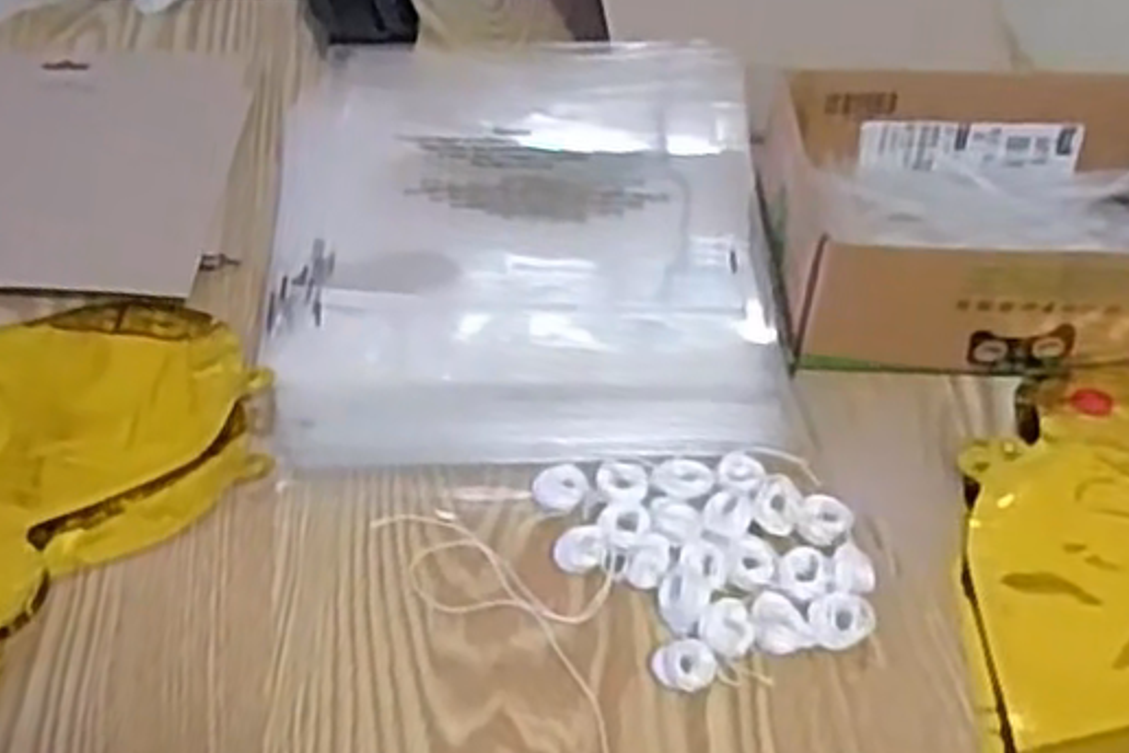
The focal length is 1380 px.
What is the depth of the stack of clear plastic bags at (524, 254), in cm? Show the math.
Opposite edges: (267, 271), (768, 268)
Actual span ≈ 22.9 cm
Apparent span = √((768 - 267)² + (271 - 268)²) = 501 px
Depth = focal length · actual span / apparent span = 1380 · 22.9 / 501 = 63.1 cm
